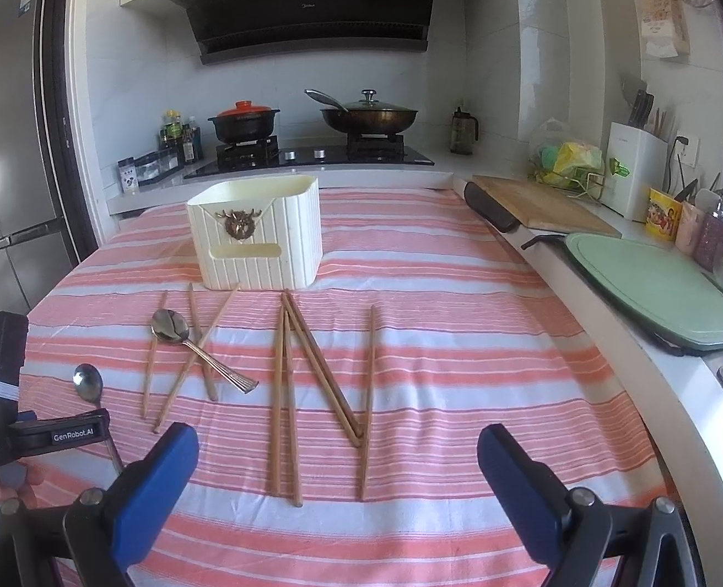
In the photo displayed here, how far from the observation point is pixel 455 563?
0.501 ft

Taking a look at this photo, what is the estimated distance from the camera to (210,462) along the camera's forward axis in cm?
21.3

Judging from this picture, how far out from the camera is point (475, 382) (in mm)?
293

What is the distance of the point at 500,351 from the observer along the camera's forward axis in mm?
329

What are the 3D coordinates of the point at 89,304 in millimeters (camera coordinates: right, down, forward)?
(-421, 6, 403)

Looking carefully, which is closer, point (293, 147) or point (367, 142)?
point (367, 142)

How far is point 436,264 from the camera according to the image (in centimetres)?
48.9

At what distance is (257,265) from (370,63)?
3.858 feet

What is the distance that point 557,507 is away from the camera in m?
0.060

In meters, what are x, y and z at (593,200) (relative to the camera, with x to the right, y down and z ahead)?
(0.646, -0.271, 0.753)

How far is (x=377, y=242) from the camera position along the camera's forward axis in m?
0.546

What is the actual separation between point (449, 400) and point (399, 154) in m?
0.919

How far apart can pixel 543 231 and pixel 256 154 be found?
904 mm

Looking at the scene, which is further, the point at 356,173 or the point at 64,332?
the point at 356,173

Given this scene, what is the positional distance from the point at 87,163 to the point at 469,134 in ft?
4.288

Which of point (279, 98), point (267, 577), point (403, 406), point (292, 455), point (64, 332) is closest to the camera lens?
point (267, 577)

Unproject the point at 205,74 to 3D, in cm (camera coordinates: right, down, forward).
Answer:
(-62.3, -94.6, 109.4)

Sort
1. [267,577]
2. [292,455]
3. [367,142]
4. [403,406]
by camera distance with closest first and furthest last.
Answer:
[267,577], [292,455], [403,406], [367,142]

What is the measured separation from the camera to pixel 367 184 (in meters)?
0.849

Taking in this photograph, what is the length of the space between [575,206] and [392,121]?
0.613 metres

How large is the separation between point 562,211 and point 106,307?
78.2 cm

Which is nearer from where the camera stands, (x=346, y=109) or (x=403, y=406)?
(x=403, y=406)

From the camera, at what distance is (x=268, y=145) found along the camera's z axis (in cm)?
105.5
